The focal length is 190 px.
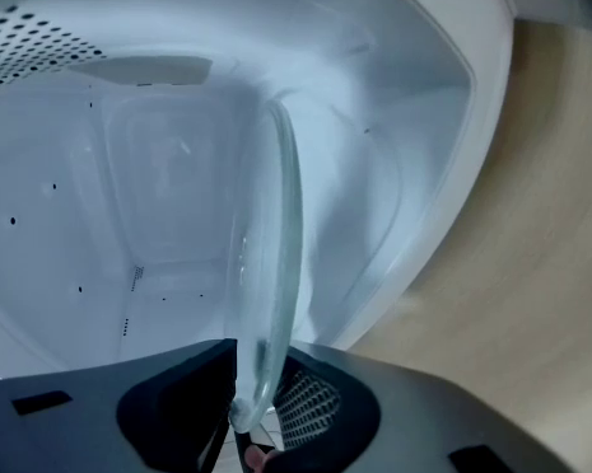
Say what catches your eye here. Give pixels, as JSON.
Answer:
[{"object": "clear glass turntable plate", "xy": [271, 229]}]

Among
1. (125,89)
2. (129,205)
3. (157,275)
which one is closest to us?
(125,89)

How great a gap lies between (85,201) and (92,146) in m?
0.07

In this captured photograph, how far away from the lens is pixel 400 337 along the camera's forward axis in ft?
0.35

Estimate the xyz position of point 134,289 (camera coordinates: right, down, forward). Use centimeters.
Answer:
(-25.9, 8.7, 23.5)

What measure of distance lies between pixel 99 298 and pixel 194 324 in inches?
5.45

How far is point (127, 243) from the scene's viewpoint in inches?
9.34

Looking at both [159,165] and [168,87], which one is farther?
[159,165]

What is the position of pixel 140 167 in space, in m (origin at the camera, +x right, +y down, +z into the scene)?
(-0.201, -0.098, 0.196)

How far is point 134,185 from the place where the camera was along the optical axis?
20.3 cm

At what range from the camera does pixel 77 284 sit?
120mm

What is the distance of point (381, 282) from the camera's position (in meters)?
0.07

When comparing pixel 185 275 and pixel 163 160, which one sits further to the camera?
pixel 185 275

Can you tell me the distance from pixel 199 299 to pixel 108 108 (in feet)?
1.00

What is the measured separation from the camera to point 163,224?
0.822ft

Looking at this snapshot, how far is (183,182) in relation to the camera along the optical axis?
0.23 metres

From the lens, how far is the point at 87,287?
0.446 ft

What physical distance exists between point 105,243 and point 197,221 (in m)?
0.14
